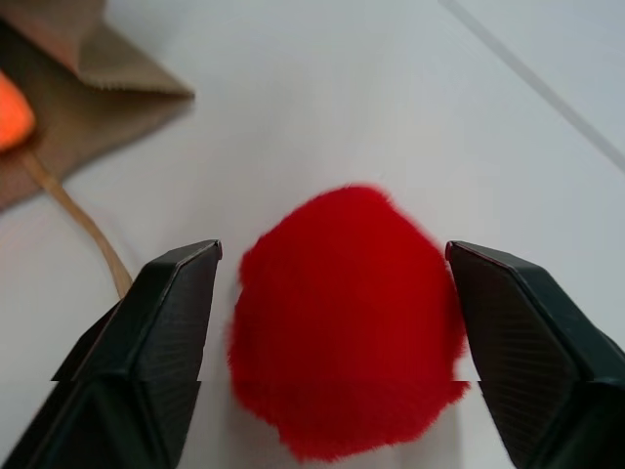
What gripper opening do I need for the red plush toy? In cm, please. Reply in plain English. Side to side, the width of the red plush toy is about 5.6 cm.
